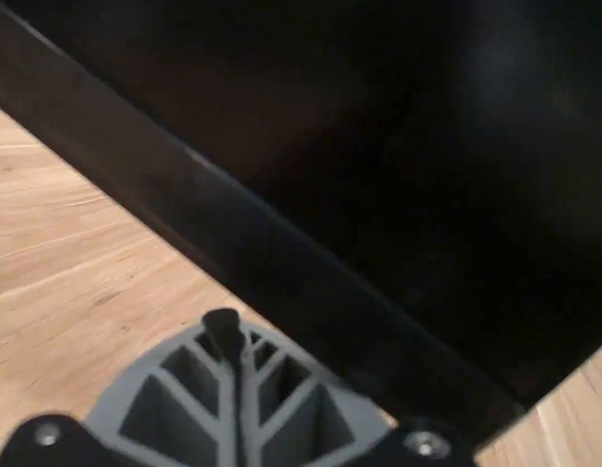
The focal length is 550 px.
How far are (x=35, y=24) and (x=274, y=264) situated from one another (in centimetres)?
4.9

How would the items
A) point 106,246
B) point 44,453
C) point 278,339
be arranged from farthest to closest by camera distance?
point 106,246 → point 278,339 → point 44,453

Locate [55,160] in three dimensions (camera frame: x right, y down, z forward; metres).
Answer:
(-0.225, -0.065, 0.474)

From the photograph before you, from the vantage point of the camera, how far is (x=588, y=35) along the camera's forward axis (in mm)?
66

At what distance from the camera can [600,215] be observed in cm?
7.4

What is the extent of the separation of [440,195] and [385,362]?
0.027 metres

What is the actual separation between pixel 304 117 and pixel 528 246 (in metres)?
0.036

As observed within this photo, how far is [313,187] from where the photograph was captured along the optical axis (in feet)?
0.251

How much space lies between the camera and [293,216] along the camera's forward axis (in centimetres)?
7.8

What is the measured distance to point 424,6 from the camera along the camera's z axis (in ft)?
0.221

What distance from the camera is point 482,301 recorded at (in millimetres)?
80

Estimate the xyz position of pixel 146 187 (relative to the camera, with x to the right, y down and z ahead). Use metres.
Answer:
(-0.022, -0.006, 0.076)

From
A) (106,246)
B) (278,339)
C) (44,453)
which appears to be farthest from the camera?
(106,246)

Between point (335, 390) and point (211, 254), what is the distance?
0.031m

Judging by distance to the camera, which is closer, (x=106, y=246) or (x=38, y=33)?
(x=38, y=33)

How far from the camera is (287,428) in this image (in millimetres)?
84

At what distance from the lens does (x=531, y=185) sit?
7.4 centimetres

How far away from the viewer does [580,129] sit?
71 mm

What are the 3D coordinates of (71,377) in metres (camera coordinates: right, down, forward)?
(-0.087, 0.057, 0.201)

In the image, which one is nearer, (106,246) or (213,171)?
(213,171)

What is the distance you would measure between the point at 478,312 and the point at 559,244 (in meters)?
0.015
